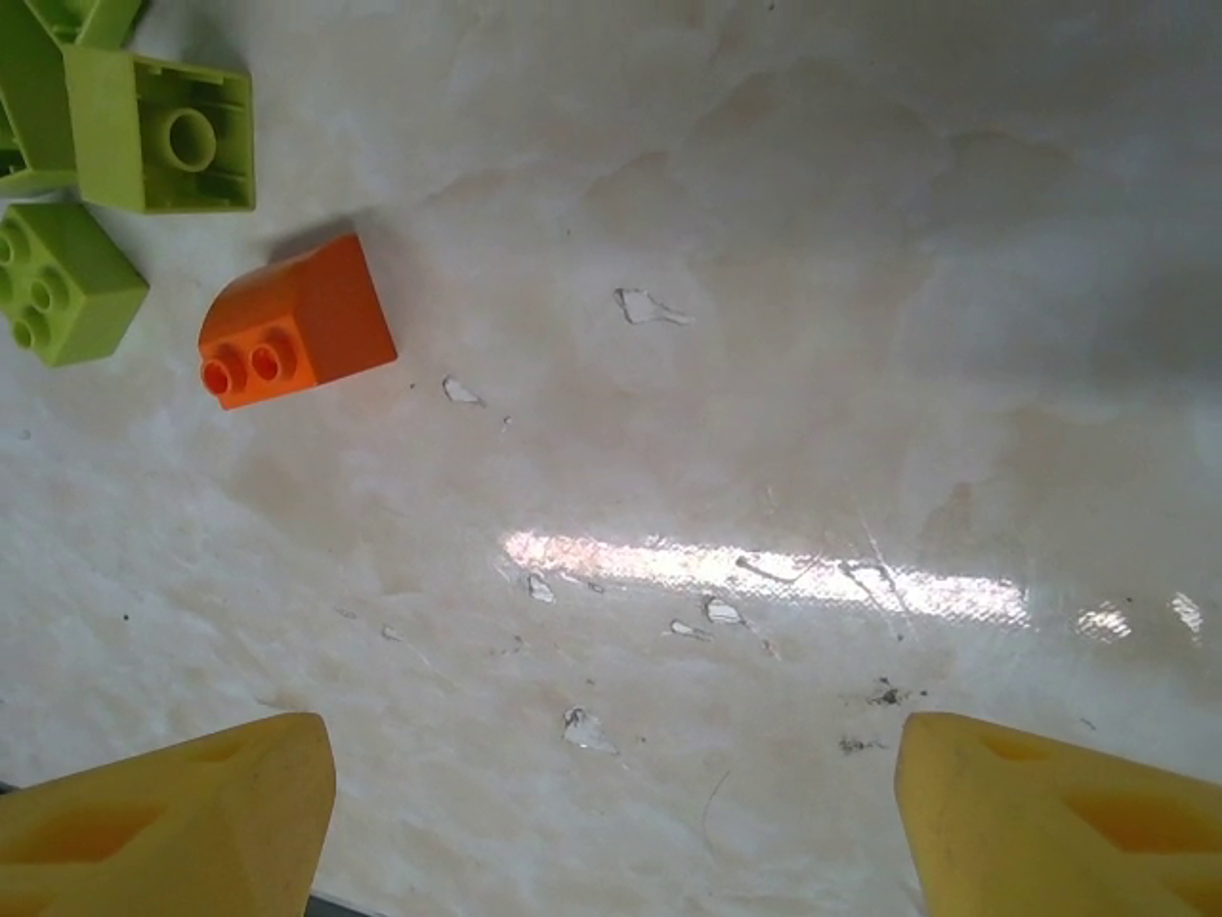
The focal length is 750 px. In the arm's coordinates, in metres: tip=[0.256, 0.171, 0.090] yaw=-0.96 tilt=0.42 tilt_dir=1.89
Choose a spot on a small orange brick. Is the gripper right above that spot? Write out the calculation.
Small orange brick: pixel (296, 344)
Spot straight below the gripper: (761, 515)
Error right in the image ≈ -0.097 m
Error up in the image ≈ 0.036 m
Image right, in the arm's axes = (cos(yaw), sin(yaw)) = (cos(-0.96), sin(-0.96)) = (0.574, -0.819)
Image up, in the arm's axes = (-sin(yaw), cos(yaw)) = (0.819, 0.574)
Move = error right * image right + error up * image up = -0.097 * (0.574, -0.819) + 0.036 * (0.819, 0.574) = (-0.026, 0.100) m
Target = tip + move = (0.256, 0.171) + (-0.026, 0.100) = (0.230, 0.271) m
Distance to move = sqrt((-0.026)^2 + 0.100^2) = 0.103 m
Lined up (within 0.02 m)? 0.103 >= 0.02, so no
